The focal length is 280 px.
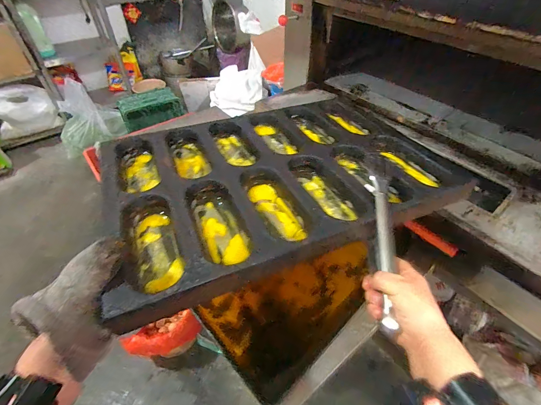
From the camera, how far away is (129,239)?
416 millimetres

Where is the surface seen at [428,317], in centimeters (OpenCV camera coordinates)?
(17.8, 13.0, 32.1)

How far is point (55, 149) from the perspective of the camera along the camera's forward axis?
2199 millimetres

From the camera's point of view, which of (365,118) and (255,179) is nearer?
(255,179)

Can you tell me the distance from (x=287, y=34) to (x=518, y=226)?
91.5cm

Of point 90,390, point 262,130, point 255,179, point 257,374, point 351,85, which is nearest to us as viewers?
point 255,179

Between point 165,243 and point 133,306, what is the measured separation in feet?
0.40

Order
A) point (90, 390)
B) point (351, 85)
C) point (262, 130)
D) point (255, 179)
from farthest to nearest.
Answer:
point (90, 390) > point (351, 85) > point (262, 130) > point (255, 179)

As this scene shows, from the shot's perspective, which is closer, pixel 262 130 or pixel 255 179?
pixel 255 179

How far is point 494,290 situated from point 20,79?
3.02 m

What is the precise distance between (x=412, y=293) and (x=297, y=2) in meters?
0.99

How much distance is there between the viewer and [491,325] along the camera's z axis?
1.07 meters

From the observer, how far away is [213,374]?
121.1 centimetres

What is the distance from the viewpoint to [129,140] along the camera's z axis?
0.58 m

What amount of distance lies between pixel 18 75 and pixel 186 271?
2.62 m

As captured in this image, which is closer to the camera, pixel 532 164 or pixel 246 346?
pixel 246 346

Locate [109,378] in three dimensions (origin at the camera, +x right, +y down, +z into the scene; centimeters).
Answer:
(-67.2, 73.5, 117.9)

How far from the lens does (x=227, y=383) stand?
119.3 cm

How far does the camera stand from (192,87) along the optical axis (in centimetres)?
174.8

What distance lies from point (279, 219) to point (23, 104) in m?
2.64

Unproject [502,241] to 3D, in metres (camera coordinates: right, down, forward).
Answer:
(0.461, 0.076, 0.561)

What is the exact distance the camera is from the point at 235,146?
62.7 centimetres

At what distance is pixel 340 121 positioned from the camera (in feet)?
2.30
